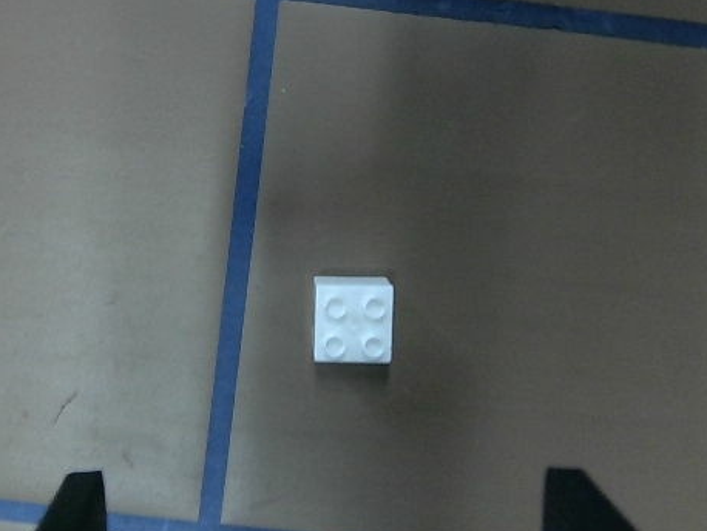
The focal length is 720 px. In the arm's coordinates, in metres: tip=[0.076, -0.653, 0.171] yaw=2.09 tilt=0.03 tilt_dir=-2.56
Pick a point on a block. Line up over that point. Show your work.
Block: pixel (352, 306)
Going straight down, the gripper lands at: (304, 320)
Gap right in the picture ≈ 0.019 m
Gap up in the picture ≈ 0.010 m
Picture right, in the arm's axes = (cos(yaw), sin(yaw)) = (cos(2.09), sin(2.09)) = (-0.496, 0.868)
Picture up, in the arm's axes = (-sin(yaw), cos(yaw)) = (-0.868, -0.496)
Move = gap right × picture right + gap up × picture up = 0.019 × (-0.496, 0.868) + 0.010 × (-0.868, -0.496) = (-0.018, 0.012) m
New position = tip + move = (0.076, -0.653) + (-0.018, 0.012) = (0.058, -0.641) m
Distance to move = √((-0.018)² + 0.012²) = 0.022 m
Lined up before the move (within 0.02 m)? 0.022 ≥ 0.02, so no
